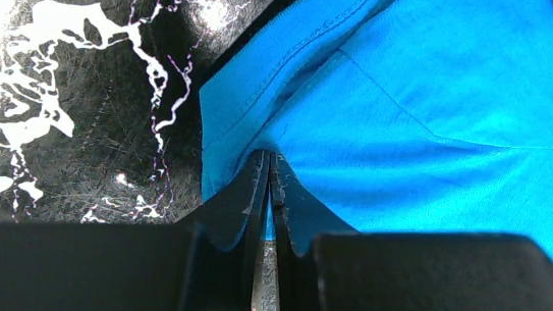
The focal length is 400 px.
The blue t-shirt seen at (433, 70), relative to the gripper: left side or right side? right
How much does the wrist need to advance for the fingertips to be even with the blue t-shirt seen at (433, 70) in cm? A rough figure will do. 3
